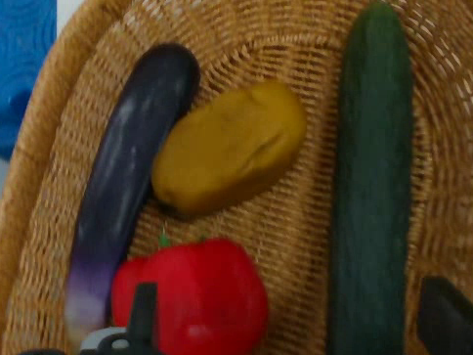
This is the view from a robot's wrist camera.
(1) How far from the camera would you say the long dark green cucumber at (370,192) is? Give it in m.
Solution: 0.285 m from the camera.
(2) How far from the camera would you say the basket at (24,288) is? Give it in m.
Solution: 0.347 m from the camera.
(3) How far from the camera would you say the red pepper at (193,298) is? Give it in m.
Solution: 0.302 m from the camera.
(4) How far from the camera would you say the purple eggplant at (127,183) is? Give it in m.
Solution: 0.355 m from the camera.
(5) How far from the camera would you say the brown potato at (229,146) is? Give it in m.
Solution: 0.308 m from the camera.
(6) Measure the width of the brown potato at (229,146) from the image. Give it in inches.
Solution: Roughly 2.3 in.
